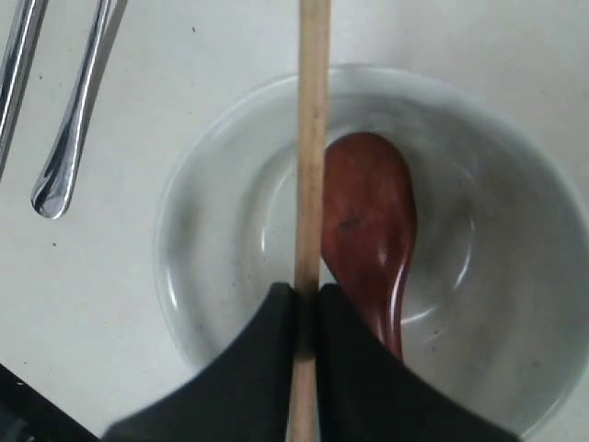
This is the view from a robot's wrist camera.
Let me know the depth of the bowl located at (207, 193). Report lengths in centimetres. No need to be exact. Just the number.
15
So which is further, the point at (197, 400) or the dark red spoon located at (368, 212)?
dark red spoon located at (368, 212)
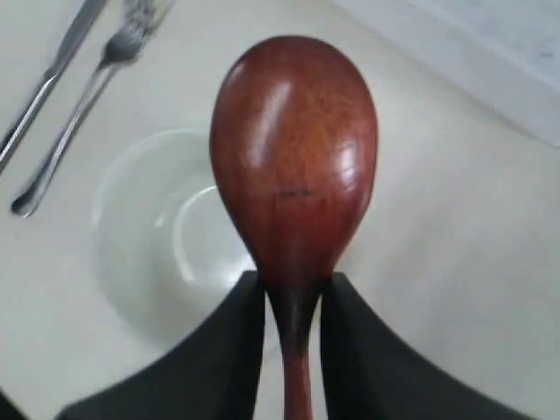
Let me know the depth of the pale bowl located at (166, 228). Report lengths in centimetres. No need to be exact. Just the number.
29
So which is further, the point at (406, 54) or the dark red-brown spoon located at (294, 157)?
point at (406, 54)
